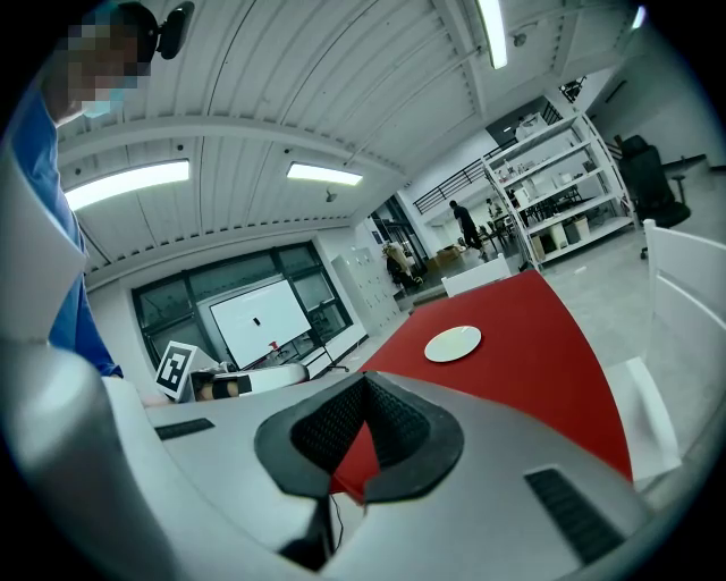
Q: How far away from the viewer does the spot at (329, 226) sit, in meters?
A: About 3.9 m.
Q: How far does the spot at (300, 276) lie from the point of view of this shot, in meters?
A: About 3.5 m.
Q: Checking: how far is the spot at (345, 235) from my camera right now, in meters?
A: About 4.2 m.
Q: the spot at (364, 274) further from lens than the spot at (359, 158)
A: Yes.
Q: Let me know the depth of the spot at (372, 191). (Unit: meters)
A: About 3.5 m.
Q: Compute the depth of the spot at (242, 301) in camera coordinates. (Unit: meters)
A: About 2.0 m.
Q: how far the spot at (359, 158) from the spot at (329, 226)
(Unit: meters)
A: About 2.0 m.
